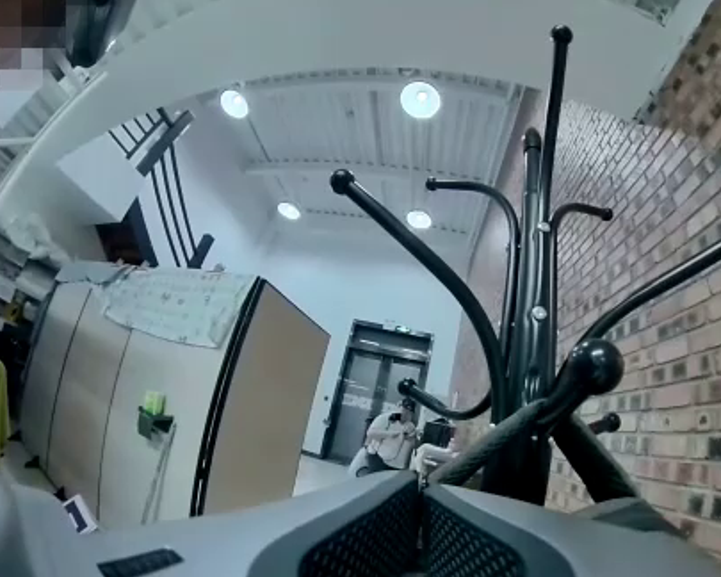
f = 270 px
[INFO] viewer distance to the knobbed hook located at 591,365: 0.07 m
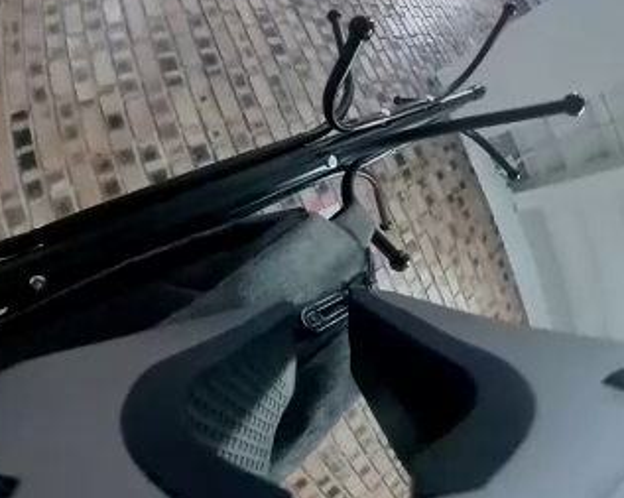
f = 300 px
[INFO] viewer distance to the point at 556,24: 0.67 m
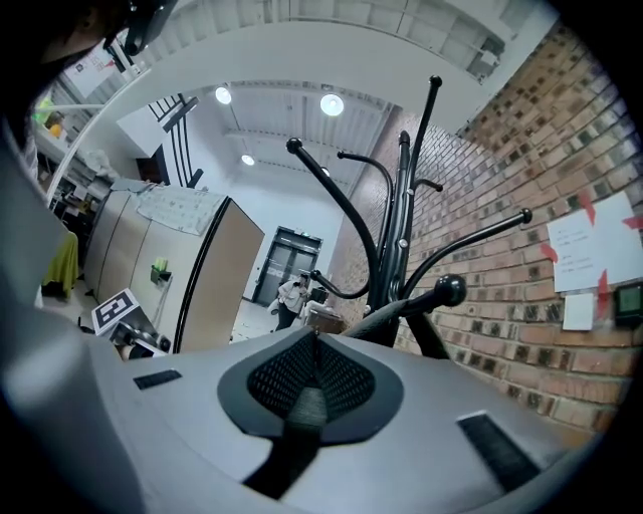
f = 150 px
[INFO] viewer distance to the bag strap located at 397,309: 0.13 m
